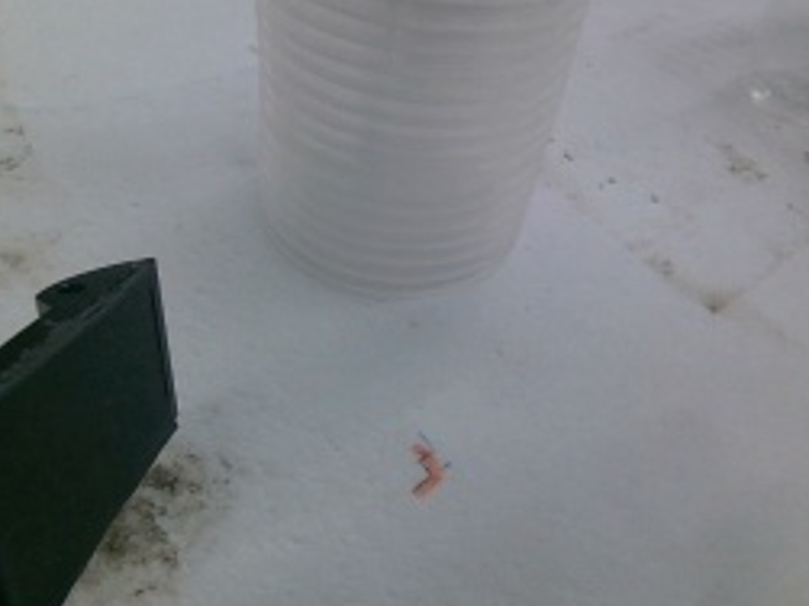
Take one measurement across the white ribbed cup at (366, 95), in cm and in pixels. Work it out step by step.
Physical size ≈ 6.5 cm
Edge pixels: (262, 95), (559, 95)
Size in the image = 559 − 262 = 297 px
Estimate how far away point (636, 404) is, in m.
0.155
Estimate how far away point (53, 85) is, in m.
0.214
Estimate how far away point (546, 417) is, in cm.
15.0
